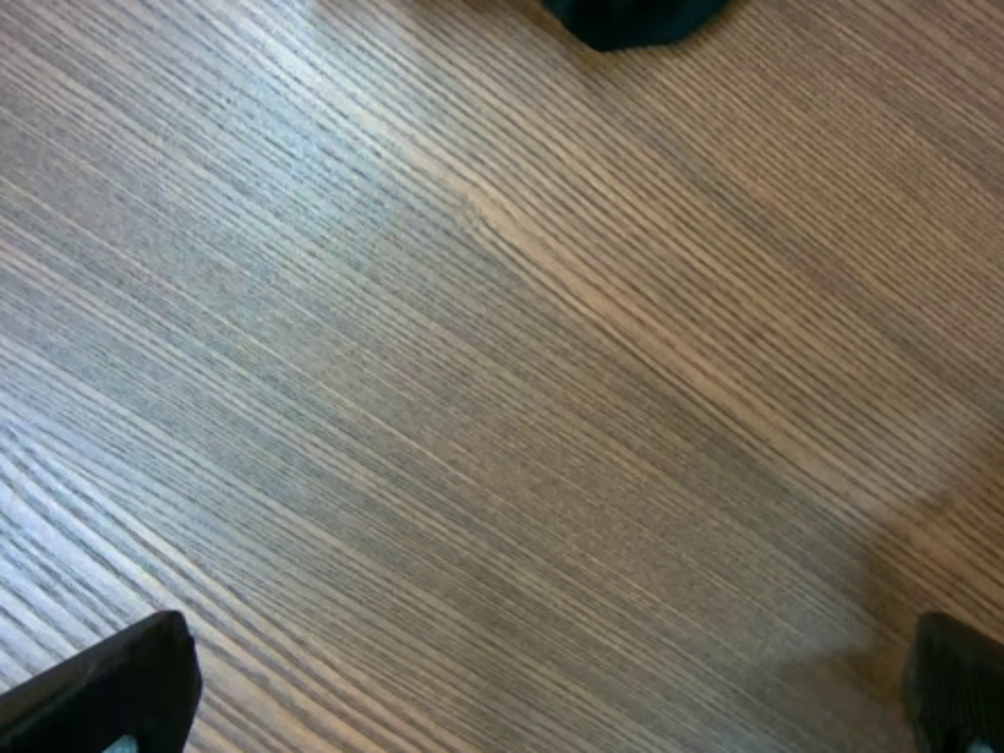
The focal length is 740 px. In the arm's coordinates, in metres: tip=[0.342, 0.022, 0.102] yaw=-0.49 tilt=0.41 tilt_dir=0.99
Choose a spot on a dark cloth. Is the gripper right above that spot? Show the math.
Dark cloth: at (609, 23)
Going straight down, the gripper lands at: (538, 490)
Gap right in the picture ≈ 0.017 m
Gap up in the picture ≈ 0.123 m
Picture right, in the arm's axes = (cos(yaw), sin(yaw)) = (cos(-0.49), sin(-0.49)) = (0.882, -0.471)
Picture up, in the arm's axes = (-sin(yaw), cos(yaw)) = (0.471, 0.882)
Move = gap right * picture right + gap up * picture up = 0.017 * (0.882, -0.471) + 0.123 * (0.471, 0.882) = (0.073, 0.100) m
New position = tip + move = (0.342, 0.022) + (0.073, 0.100) = (0.415, 0.122) m
Distance to move = sqrt(0.073^2 + 0.100^2) = 0.124 m
Lined up (within 0.02 m)? 0.124 >= 0.02, so no
